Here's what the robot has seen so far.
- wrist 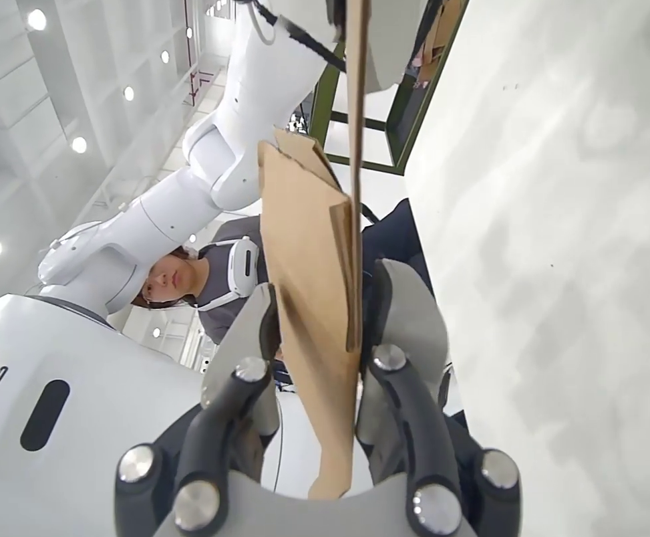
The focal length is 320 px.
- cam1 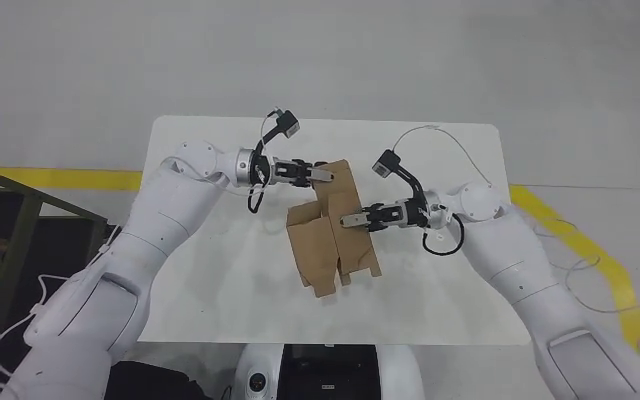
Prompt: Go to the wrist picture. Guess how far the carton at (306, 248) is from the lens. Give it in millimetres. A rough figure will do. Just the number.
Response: 107

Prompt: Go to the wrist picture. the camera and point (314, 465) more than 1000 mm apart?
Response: no

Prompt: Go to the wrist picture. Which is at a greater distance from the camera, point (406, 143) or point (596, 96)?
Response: point (406, 143)

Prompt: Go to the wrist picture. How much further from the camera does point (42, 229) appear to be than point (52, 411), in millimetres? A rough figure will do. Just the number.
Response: 3846

